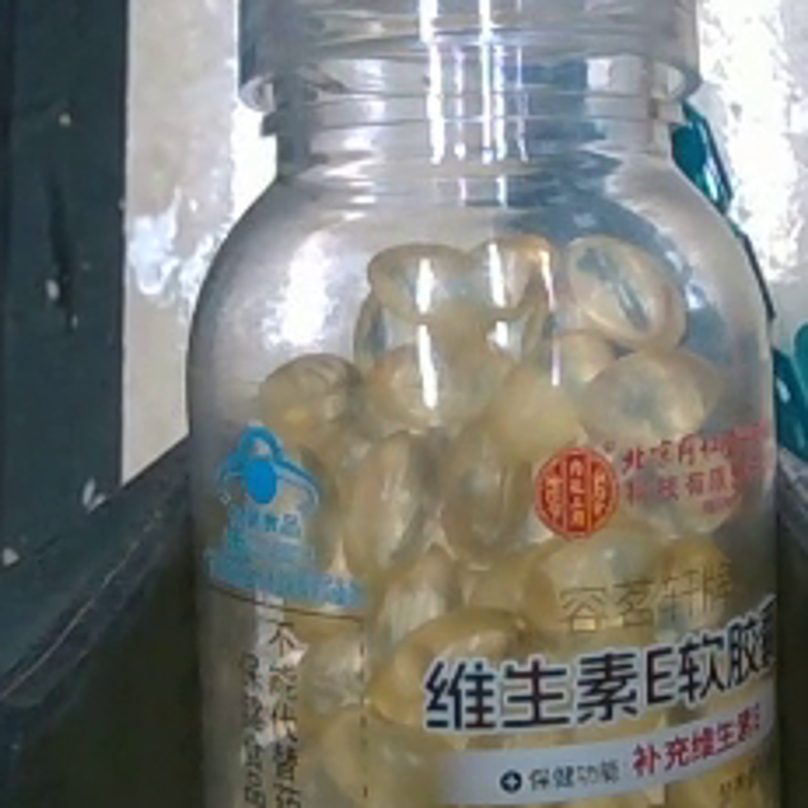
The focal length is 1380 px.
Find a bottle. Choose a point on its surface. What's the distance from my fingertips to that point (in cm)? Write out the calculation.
Where the fingertips would meet: pixel (493, 467), depth ≈ 14.9 cm
Bottle: pixel (484, 386), depth ≈ 10.1 cm
Forward = object depth - fingertip depth = 10.1 - 14.9 = -4.8 cm
Right of the fingertips ≈ 0.0 cm
Down from the fingertips ≈ -1.2 cm
Straight-line distance = sqrt(forward^2 + right^2 + down^2) = sqrt((-4.8)^2 + 0.0^2 + (-1.2)^2) = 4.9 cm
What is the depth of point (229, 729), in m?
0.108
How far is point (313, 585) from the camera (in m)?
0.101
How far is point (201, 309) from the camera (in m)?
0.116
